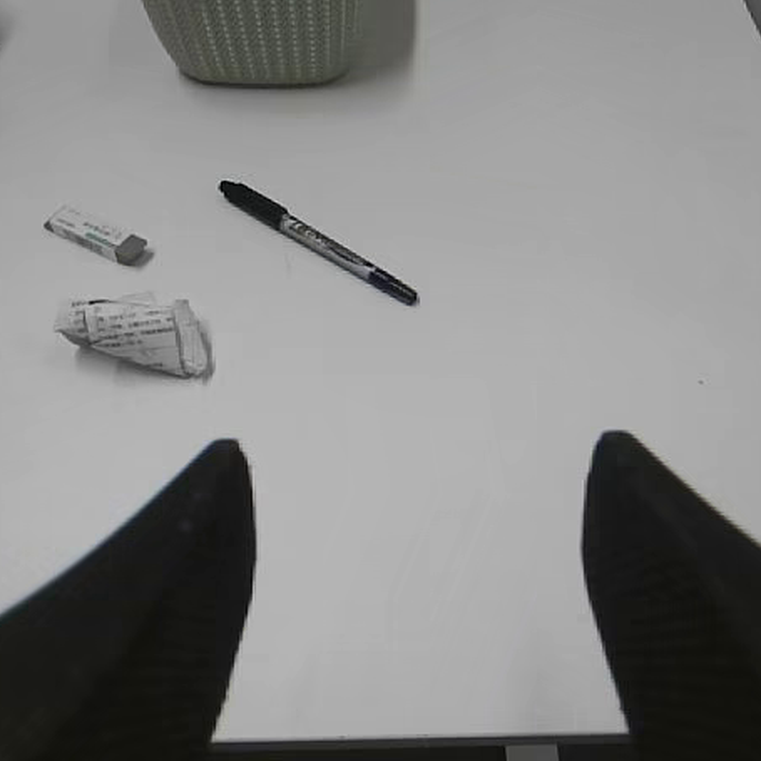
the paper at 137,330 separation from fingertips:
0.30m
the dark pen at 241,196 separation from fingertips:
0.38m
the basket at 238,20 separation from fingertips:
0.44m
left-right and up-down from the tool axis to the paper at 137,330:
0.13m left, 0.09m down
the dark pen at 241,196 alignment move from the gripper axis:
0.10m left, 0.05m down
